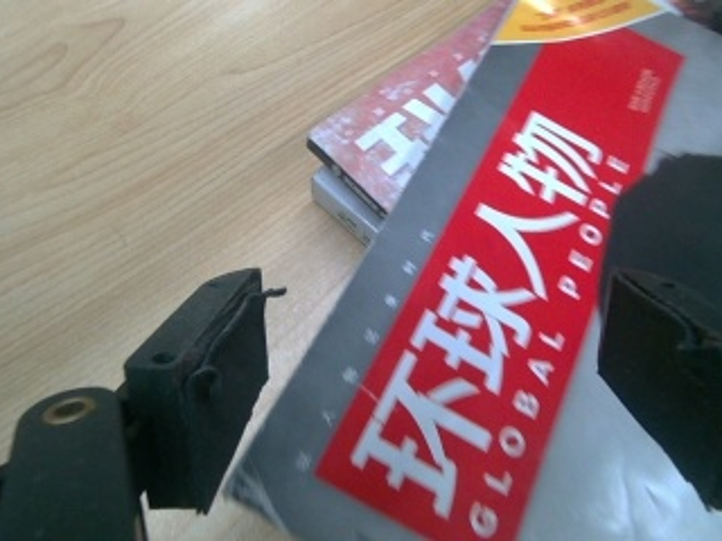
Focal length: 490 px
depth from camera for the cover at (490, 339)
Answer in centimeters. 12.9
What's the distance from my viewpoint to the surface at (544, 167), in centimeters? 15.3
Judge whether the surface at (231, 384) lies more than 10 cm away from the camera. no
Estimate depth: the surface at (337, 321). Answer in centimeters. 12.7
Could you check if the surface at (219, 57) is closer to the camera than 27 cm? yes
